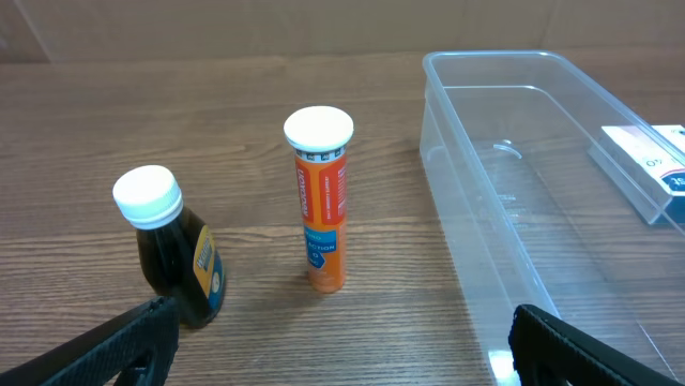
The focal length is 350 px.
Query: Cropping away the half of the image without the dark bottle seen at column 182, row 264, which half would be kept, left or right?
Result: Left
Query: In a per-half count of items, which half's total, left or right, does the dark bottle seen at column 182, row 264 not add to?
Result: Right
